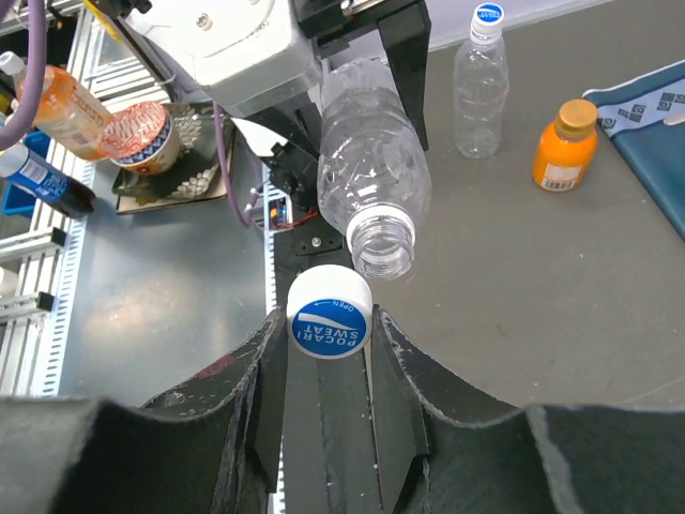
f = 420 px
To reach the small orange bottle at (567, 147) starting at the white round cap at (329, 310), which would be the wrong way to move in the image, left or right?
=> Left
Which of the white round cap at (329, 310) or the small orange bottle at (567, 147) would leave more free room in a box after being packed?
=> The white round cap
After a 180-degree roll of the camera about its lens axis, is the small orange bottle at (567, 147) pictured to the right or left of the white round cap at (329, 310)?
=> Left
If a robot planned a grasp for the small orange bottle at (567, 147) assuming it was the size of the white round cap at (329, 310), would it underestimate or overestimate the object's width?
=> Underestimate
